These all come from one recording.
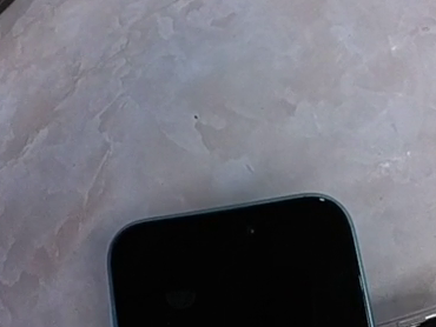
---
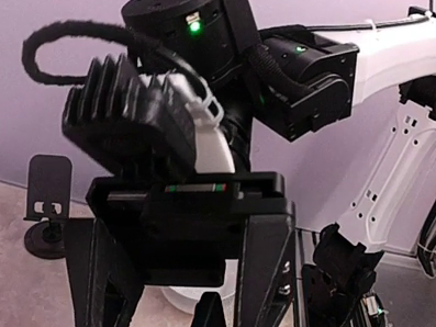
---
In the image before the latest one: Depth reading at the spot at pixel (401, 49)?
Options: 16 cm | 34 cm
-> 16 cm
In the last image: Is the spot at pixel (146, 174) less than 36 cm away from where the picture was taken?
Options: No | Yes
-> Yes
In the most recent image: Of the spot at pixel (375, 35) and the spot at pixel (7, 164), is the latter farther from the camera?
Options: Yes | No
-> Yes
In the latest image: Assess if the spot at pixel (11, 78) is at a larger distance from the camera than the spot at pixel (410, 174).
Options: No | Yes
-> Yes
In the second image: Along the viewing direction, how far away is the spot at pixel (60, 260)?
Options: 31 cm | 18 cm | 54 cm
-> 54 cm
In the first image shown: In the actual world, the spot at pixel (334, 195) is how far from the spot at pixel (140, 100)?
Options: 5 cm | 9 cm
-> 9 cm
